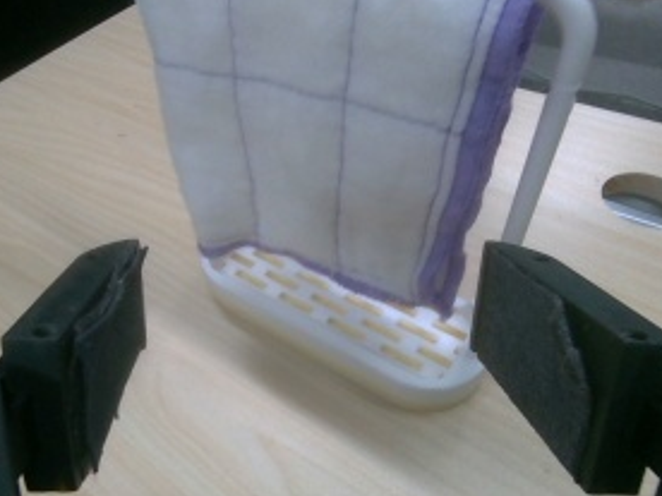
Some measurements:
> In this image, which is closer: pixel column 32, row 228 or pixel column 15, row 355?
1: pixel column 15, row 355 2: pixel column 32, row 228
1
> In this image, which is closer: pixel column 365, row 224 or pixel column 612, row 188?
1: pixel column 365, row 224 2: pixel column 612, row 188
1
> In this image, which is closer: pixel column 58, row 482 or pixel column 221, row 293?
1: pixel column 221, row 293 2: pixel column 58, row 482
2
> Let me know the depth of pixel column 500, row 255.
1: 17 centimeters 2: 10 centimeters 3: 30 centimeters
2
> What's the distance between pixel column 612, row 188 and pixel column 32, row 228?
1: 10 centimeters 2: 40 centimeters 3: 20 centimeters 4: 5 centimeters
2
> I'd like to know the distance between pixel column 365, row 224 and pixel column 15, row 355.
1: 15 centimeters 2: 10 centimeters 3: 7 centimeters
1
